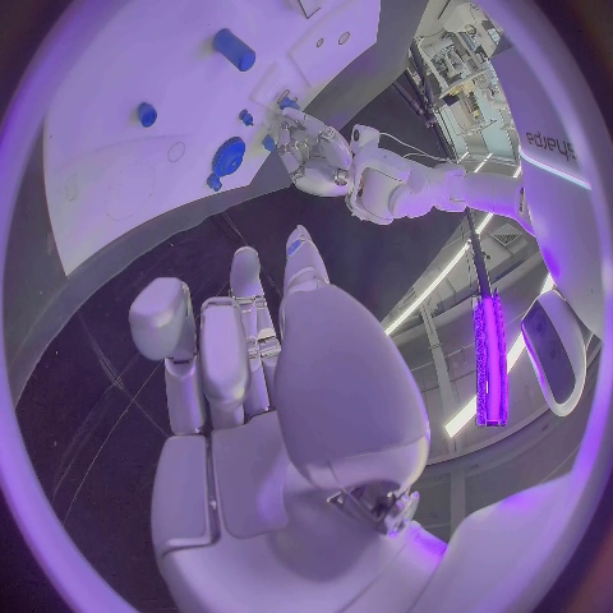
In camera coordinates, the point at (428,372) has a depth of 2.14 meters.
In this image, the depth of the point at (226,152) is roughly 0.20 meters.
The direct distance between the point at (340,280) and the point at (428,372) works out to 2.12 meters.
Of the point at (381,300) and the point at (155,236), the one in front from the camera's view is the point at (155,236).
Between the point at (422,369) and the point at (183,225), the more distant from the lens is the point at (422,369).
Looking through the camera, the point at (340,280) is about 1.23 meters away.
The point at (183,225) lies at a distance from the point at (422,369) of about 3.02 meters.
